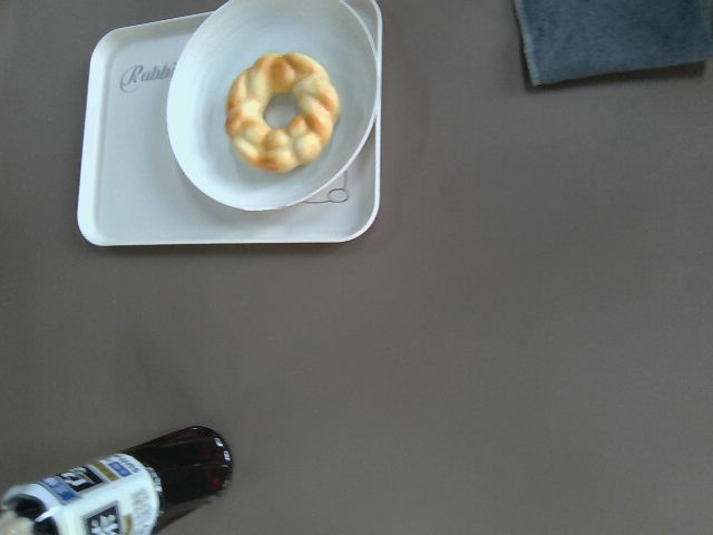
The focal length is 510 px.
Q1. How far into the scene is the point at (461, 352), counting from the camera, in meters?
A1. Roughly 0.390 m.

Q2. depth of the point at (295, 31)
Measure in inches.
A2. 17.7 in.

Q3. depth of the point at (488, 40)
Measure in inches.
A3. Close to 16.1 in.

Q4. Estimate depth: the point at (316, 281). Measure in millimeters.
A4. That's 431 mm.

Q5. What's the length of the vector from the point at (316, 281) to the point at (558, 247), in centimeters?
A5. About 19.1 cm apart.

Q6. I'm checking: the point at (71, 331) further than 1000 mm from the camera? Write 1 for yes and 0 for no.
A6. 0

